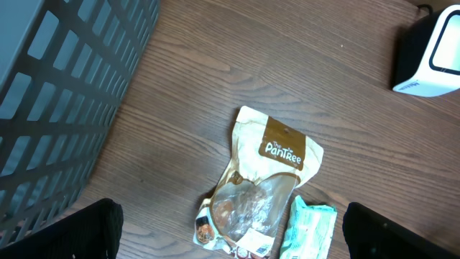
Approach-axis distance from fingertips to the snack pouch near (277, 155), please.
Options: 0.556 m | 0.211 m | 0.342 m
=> 0.211 m
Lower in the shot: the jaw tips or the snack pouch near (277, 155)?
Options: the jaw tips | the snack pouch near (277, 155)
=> the jaw tips
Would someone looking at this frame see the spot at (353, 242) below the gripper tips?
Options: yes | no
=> yes
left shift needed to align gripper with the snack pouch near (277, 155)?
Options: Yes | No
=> No
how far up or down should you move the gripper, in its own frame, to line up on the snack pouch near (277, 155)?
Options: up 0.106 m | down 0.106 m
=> down 0.106 m
